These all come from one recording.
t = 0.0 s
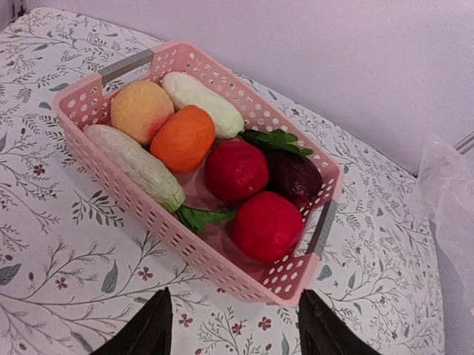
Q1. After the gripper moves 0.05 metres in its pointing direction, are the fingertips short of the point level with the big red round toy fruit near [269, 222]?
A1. Yes

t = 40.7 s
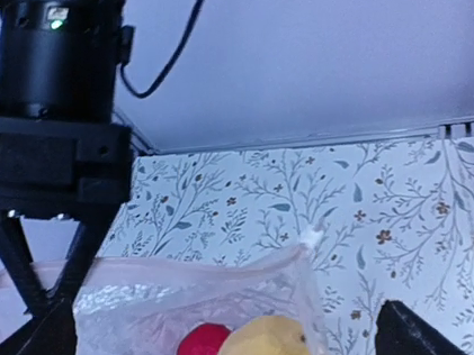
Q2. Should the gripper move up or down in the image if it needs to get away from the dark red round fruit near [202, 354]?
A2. up

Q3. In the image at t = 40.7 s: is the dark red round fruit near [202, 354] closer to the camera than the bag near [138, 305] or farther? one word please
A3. farther

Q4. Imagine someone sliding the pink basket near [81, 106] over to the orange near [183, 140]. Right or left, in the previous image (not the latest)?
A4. right

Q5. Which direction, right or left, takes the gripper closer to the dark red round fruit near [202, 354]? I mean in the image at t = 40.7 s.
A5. left

